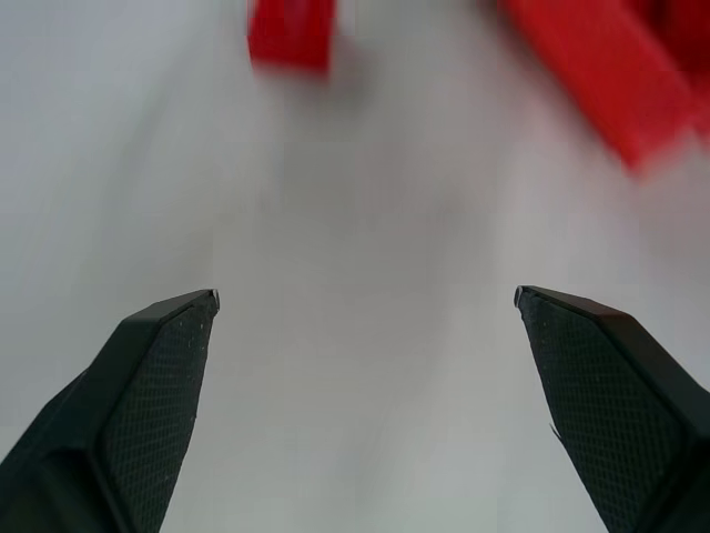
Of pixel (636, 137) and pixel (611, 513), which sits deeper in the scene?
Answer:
pixel (636, 137)
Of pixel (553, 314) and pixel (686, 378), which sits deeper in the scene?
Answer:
pixel (553, 314)
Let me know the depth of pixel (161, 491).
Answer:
approximately 71 mm
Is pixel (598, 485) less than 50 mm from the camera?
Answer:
no
